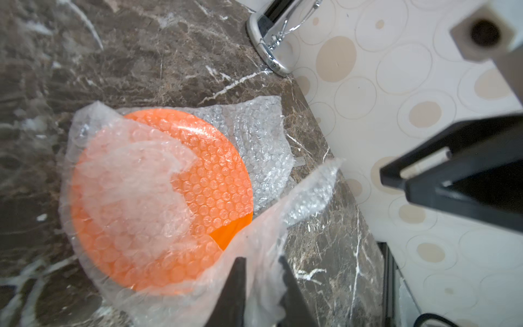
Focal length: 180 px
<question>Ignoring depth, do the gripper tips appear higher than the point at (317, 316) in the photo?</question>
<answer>Yes.</answer>
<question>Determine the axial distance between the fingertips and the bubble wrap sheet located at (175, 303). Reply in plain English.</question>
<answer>In the pointing direction, the distance still to close between the jaws and the bubble wrap sheet located at (175, 303) is 0.012 m.</answer>
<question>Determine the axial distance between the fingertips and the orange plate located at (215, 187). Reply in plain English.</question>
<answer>In the pointing direction, the distance still to close between the jaws and the orange plate located at (215, 187) is 0.102 m.</answer>
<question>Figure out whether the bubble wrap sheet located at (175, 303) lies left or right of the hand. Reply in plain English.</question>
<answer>For alignment with the bubble wrap sheet located at (175, 303), the direction of travel is left.</answer>
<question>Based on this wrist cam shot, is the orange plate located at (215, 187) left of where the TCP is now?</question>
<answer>yes</answer>
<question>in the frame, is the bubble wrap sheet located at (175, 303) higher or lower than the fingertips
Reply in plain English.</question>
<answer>In the frame, the bubble wrap sheet located at (175, 303) appears lower than the fingertips.</answer>
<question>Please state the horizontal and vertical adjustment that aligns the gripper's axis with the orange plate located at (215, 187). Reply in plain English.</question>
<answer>The in-plane displacement from the gripper axis to the orange plate located at (215, 187) amounts to 0.047 m to the left and 0.022 m down.</answer>
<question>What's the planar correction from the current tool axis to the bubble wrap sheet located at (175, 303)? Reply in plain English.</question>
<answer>The in-plane displacement from the gripper axis to the bubble wrap sheet located at (175, 303) amounts to 0.060 m to the left and 0.055 m down.</answer>
